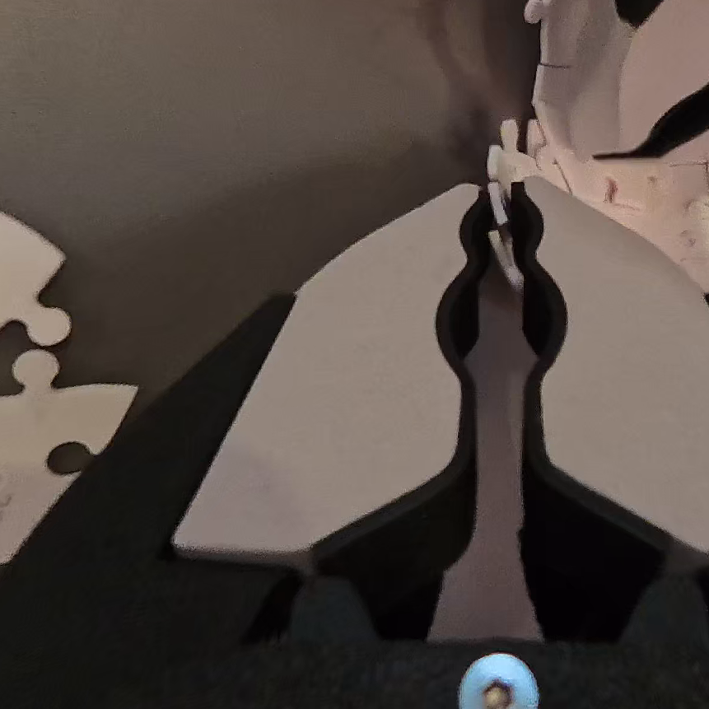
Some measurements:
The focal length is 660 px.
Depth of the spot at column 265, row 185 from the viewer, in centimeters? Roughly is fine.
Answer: 13 centimeters or so.
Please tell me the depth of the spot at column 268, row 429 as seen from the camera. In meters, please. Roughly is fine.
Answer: 0.08 meters, roughly.
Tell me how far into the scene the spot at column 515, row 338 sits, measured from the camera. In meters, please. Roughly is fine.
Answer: 0.16 meters or so.
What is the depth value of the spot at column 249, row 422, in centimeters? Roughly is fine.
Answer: Roughly 8 centimeters.
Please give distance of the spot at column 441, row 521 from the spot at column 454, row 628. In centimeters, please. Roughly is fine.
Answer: approx 10 centimeters
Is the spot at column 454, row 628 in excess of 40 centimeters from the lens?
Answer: no
